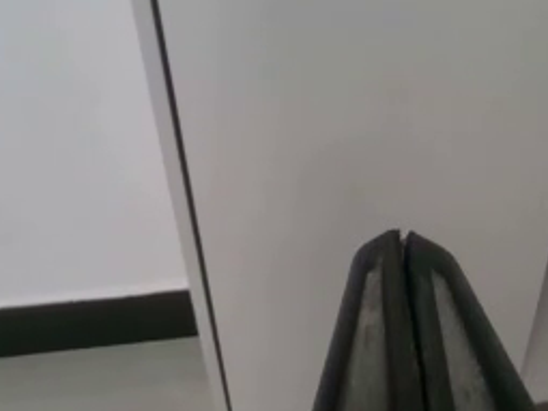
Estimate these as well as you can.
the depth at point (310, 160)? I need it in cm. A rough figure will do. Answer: 42 cm.
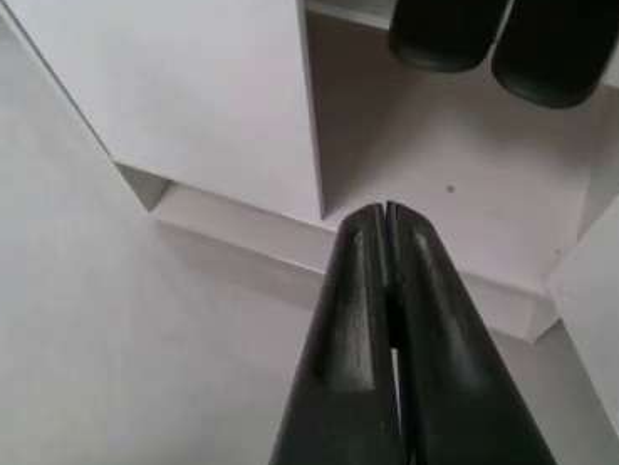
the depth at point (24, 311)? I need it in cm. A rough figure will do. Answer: 81 cm.
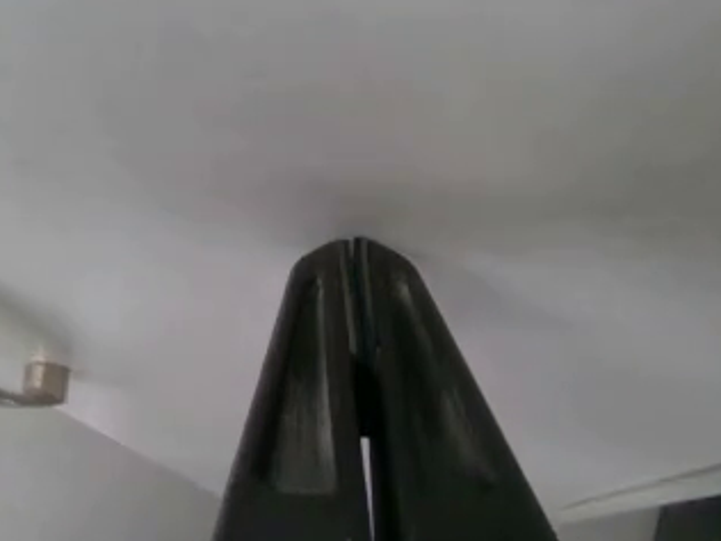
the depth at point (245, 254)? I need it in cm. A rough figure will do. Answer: 18 cm.
